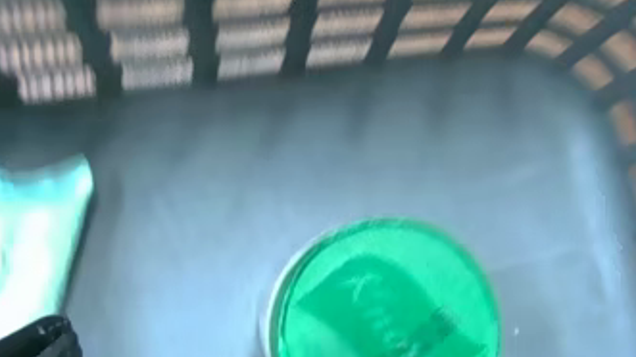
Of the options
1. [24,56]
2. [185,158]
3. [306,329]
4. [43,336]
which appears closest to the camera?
[43,336]

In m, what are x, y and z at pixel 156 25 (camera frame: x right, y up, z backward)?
(-0.053, 0.051, -0.212)

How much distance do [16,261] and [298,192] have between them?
0.106 meters

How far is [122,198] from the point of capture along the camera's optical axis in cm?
26.0

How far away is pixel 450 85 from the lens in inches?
11.20

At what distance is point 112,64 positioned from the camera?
0.232m

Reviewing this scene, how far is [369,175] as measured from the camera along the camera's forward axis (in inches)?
10.82

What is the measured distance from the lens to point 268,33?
231 millimetres

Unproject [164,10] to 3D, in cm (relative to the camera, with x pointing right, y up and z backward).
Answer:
(-4.9, 5.5, -20.4)

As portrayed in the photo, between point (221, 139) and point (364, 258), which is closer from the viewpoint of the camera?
point (364, 258)

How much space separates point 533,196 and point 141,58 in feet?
0.588

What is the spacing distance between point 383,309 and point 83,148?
5.79 inches

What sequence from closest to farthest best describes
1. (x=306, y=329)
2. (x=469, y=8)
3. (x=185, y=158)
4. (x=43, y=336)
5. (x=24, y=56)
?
(x=43, y=336) → (x=306, y=329) → (x=24, y=56) → (x=469, y=8) → (x=185, y=158)

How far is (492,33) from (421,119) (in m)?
0.050

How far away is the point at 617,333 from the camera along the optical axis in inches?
10.76

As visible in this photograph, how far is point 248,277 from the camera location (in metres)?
0.261

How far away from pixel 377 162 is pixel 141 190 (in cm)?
9.9

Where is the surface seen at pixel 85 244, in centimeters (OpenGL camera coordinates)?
(-8.9, -2.5, -25.5)

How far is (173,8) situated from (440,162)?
13.6 centimetres

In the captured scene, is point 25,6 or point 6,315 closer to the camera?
point 25,6

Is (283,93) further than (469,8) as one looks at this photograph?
Yes

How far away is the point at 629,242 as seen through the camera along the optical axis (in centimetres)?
27.4

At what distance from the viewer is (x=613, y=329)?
274 mm
